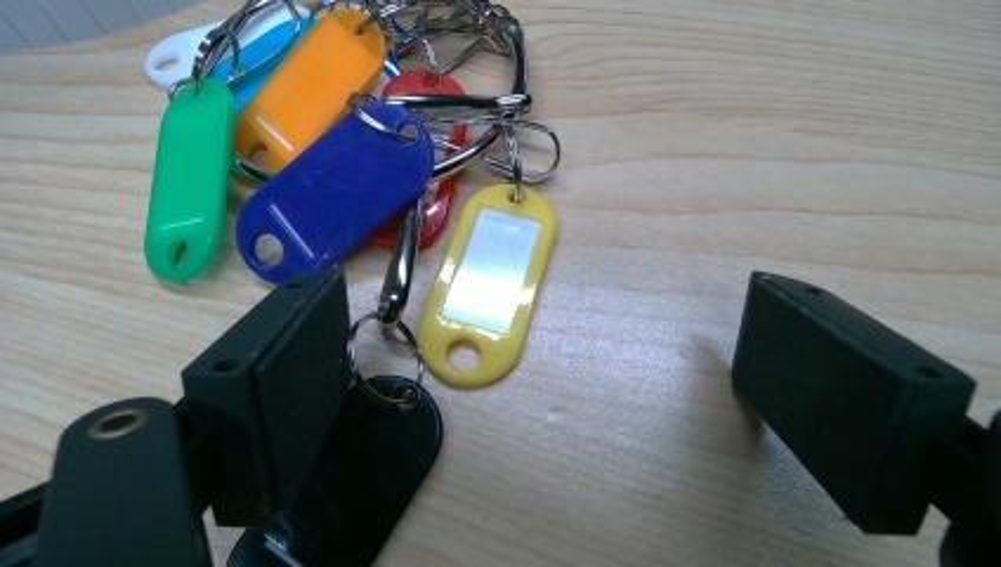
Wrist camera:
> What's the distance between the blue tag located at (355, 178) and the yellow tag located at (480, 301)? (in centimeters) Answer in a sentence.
A straight line from the blue tag located at (355, 178) to the yellow tag located at (480, 301) would be 3.6 cm long.
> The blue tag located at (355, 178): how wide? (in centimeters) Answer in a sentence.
A grasp on the blue tag located at (355, 178) requires a jaw opening of about 2.2 cm.
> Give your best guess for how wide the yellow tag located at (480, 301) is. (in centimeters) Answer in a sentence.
The width of the yellow tag located at (480, 301) is 2.0 cm.
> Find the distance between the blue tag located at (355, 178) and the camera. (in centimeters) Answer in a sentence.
The estimated depth of the blue tag located at (355, 178) from the camera is 10.5 cm.
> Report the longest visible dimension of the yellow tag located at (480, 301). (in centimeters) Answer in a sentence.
The maximum extent of the yellow tag located at (480, 301) is roughly 4.3 cm.
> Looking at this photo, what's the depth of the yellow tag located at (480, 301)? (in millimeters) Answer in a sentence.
In camera coordinates, the yellow tag located at (480, 301) has a depth of 106 mm.
